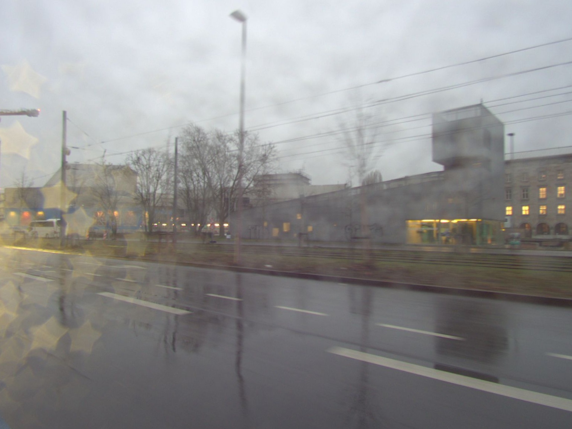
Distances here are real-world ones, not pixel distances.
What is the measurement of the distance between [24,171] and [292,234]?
106 ft

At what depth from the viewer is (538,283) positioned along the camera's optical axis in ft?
29.5

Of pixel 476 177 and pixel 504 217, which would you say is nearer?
pixel 476 177

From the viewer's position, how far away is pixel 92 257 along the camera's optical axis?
1807 centimetres

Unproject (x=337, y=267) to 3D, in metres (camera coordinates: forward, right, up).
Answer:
(12.55, 1.72, -1.73)

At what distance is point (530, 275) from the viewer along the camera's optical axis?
10149 mm

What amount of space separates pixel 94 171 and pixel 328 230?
45.7 metres

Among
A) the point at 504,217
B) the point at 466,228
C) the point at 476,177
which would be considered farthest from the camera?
the point at 504,217

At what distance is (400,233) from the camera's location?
4148 centimetres

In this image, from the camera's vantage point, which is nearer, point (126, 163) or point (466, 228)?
point (466, 228)

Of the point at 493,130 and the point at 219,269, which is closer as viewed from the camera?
the point at 219,269

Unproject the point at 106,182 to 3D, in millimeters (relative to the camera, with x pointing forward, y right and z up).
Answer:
(66629, -33104, 5742)

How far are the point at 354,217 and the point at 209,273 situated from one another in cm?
3532

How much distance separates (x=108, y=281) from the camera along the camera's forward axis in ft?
125

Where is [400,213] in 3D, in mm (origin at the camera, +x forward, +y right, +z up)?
(41520, 12634, 53)

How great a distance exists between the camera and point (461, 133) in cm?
3772

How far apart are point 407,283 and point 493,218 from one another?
3543 centimetres

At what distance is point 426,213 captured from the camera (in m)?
39.7

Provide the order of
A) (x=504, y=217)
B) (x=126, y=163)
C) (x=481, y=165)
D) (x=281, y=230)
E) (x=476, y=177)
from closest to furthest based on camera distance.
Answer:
1. (x=476, y=177)
2. (x=481, y=165)
3. (x=504, y=217)
4. (x=281, y=230)
5. (x=126, y=163)

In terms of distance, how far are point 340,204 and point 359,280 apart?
37.8 m

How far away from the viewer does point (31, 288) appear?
8834 mm

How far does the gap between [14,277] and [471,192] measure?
37179 millimetres

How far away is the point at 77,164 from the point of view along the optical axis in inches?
1015
